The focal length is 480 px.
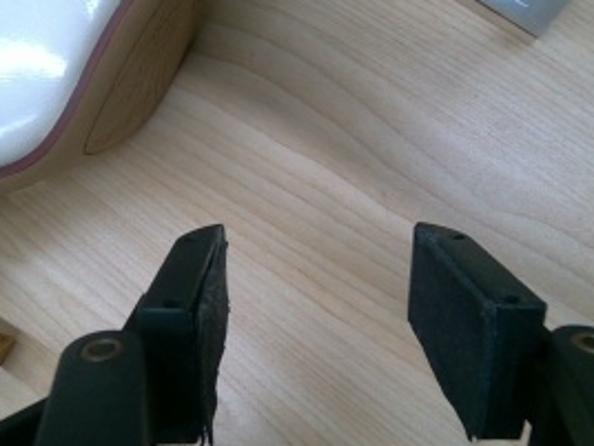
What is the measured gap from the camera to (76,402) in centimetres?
5.7

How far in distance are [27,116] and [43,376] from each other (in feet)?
0.363

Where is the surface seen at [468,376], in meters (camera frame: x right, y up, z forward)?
(0.027, -0.025, 0.078)

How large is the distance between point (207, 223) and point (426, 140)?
0.295 ft

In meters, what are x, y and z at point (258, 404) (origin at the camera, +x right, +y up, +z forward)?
(-0.015, -0.068, 0.180)

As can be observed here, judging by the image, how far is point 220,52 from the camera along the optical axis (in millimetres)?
191

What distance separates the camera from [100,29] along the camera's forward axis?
4.72 inches

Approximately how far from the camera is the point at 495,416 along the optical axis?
0.075 metres

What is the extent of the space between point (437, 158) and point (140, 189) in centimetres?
11.6

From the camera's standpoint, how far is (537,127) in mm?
184

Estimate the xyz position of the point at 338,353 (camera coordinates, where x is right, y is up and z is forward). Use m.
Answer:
(0.015, -0.049, 0.181)

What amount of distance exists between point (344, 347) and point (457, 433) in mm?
51

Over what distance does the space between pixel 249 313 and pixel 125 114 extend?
0.276 feet

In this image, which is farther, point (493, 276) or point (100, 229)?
point (100, 229)

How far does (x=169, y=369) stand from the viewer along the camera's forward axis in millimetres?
72

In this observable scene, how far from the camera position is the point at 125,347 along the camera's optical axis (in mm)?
68

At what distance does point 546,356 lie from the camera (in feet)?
0.226

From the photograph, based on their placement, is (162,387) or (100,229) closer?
(162,387)

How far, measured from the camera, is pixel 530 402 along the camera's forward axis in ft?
0.237

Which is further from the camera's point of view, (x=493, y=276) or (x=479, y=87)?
(x=479, y=87)

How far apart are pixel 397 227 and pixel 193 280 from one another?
117 mm
